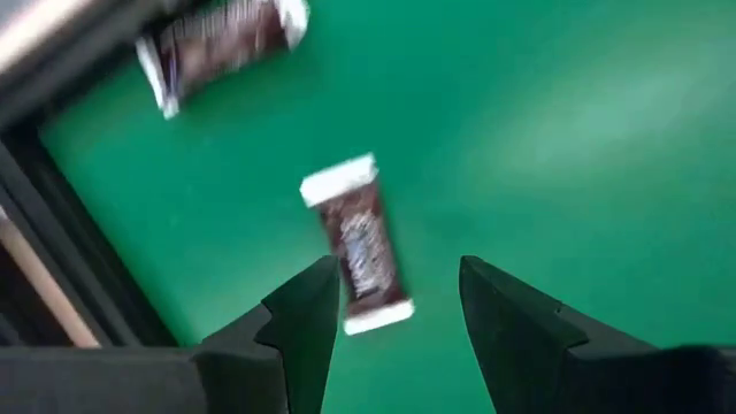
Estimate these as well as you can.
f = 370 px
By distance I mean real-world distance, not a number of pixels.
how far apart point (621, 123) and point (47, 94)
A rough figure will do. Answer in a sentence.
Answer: The segment joining point (621, 123) and point (47, 94) has a length of 24 cm.
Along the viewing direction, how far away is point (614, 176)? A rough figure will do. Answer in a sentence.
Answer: As far as I can tell, point (614, 176) is 16 cm from the camera.
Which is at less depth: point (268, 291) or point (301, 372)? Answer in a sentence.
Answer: Point (268, 291) and point (301, 372) differ in depth, and the closer of them is point (301, 372).
